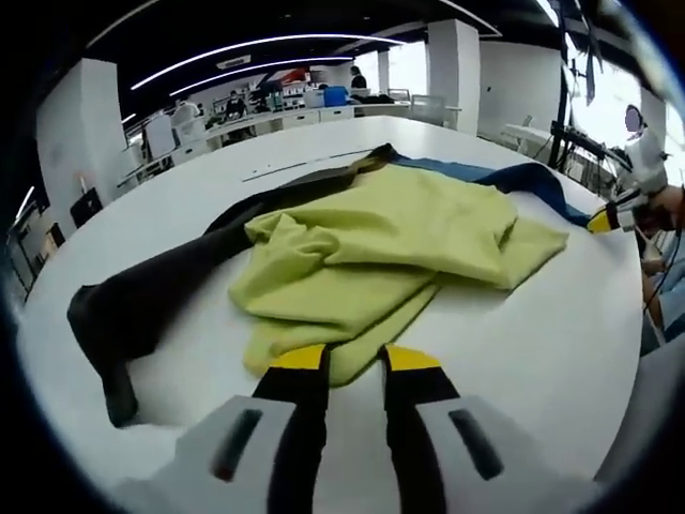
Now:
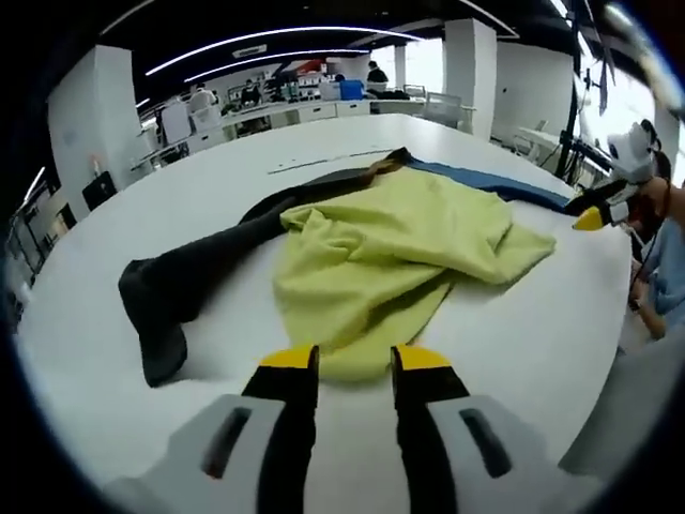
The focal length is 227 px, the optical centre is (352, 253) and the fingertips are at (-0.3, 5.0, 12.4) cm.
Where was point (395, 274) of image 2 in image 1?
[377, 281]
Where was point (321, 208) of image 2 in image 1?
[294, 213]
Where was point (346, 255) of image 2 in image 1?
[319, 261]
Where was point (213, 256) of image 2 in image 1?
[169, 274]
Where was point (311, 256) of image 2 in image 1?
[280, 265]
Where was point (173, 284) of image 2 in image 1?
[125, 311]
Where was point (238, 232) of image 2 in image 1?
[199, 245]
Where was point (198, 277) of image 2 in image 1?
[153, 301]
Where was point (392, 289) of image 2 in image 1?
[373, 298]
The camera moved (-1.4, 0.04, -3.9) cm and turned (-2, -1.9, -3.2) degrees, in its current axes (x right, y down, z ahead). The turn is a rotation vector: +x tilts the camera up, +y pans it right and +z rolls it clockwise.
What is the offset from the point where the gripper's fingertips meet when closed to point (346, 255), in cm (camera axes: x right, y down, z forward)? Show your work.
Same point in image 1: (319, 261)
Lens distortion: small
Without the rotation = (319, 261) rotated by (2, 1.9, 3.2) degrees = (326, 251)
Parallax in x = 326 - 346 = -20 px
Pixels from centre = 326 - 352 = -26 px
Depth = (focal length * move right - pixels from centre * move ahead) / parallax = (227 * (-1.4) - (-26) * (-3.9)) / (-20) = (-317.8 - 101.4) / (-20) = -419.2 / (-20) = 21.0 cm
Right of the camera = (x - centre x) * depth / focal length = (346 - 352) * 21.0 / 227 = -0.6 cm
Down from the camera = (y - centre y) * depth / focal length = (255 - 253) * 21.0 / 227 = 0.2 cm
Offset = (right, down, depth) - fingertips = (-0.6, 0.2, 21.0) - (-0.3, 5.0, 12.4) = (-0.3, -4.8, 8.6) cm
Between the fingers? no
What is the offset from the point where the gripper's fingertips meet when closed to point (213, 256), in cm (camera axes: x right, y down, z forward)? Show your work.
Same point in image 1: (169, 274)
Lens distortion: too large to triangulate
Depth: about 18.5 cm
Right of the camera: about -13.1 cm
Down from the camera: about 0.3 cm
Offset = (right, down, depth) - fingertips = (-13.1, 0.3, 18.5) - (-0.3, 5.0, 12.4) = (-12.8, -4.7, 6.1) cm
Between the fingers? no
